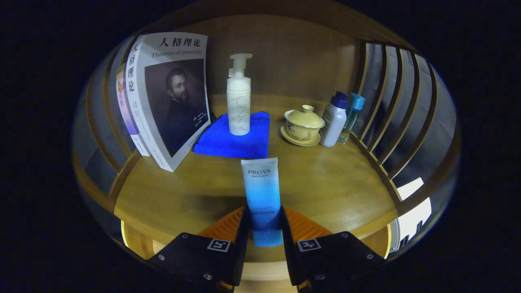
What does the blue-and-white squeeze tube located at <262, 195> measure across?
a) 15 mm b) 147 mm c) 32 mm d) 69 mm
c

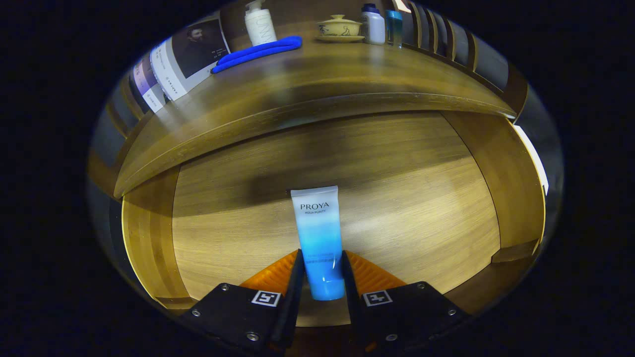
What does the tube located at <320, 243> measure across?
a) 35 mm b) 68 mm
a

